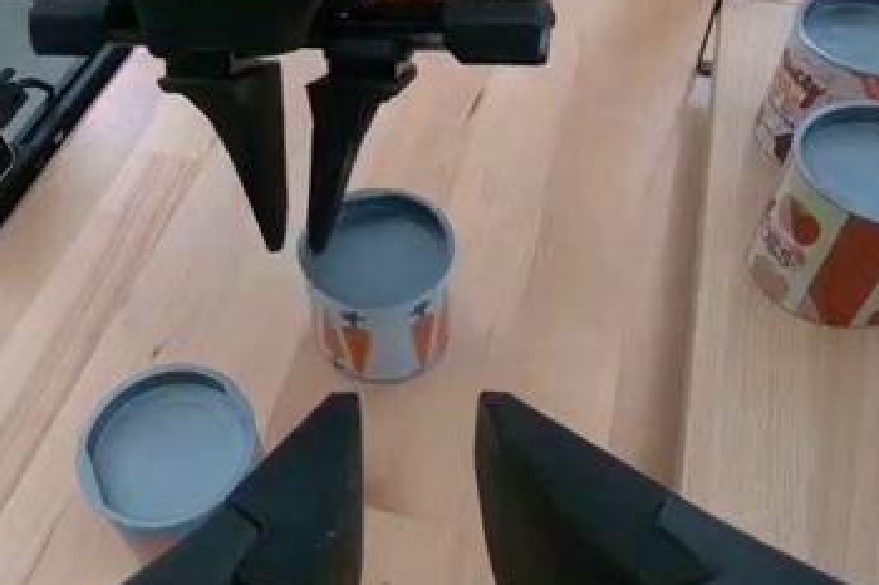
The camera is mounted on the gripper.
Q1. Is the arm lined up on the carrot-labelled can located at (380,295), give or take 0.038 m?
A1. No

Q2. How much further along its pointing direction must the tool tip go to reach the level of the carrot-labelled can located at (380,295)? (in m)
A2. 0.208 m

